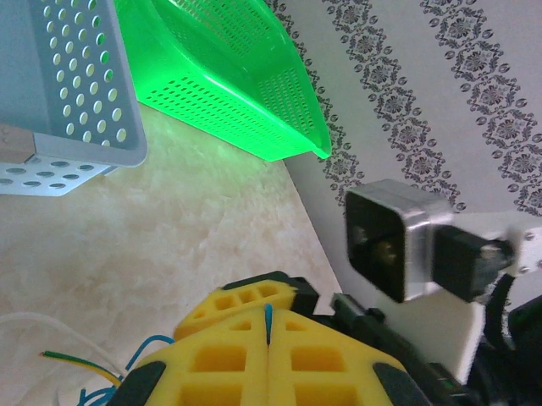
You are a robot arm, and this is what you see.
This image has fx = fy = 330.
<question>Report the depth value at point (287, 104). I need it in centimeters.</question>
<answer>57.0</answer>
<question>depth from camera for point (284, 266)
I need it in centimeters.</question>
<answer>45.7</answer>
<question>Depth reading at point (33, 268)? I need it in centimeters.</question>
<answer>20.0</answer>
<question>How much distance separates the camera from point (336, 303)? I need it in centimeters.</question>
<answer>18.9</answer>
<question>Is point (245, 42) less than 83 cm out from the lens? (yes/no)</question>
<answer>Yes</answer>
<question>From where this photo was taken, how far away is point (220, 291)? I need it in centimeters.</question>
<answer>17.6</answer>
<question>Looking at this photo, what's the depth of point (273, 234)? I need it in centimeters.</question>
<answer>46.9</answer>
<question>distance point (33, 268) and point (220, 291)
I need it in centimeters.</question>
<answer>12.0</answer>
